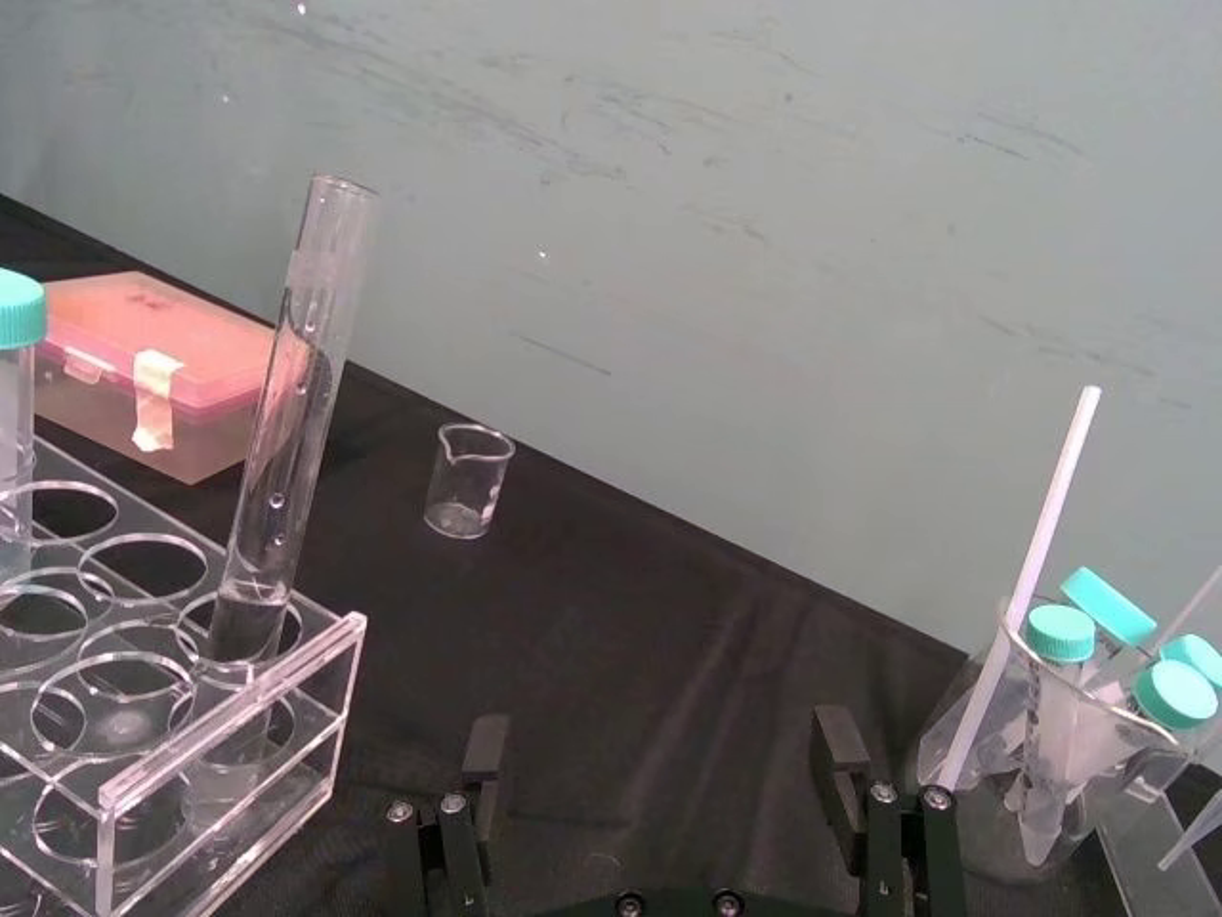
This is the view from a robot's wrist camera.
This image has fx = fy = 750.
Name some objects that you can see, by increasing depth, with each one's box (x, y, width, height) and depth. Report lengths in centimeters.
- clear glass test tube: [208, 176, 170, 487]; 15.0 cm
- small glass beaker: [905, 621, 288, 264]; 30.3 cm
- pink plastic box: [36, 271, 237, 212]; 33.3 cm
- small glass beaker: [424, 424, 92, 115]; 37.7 cm

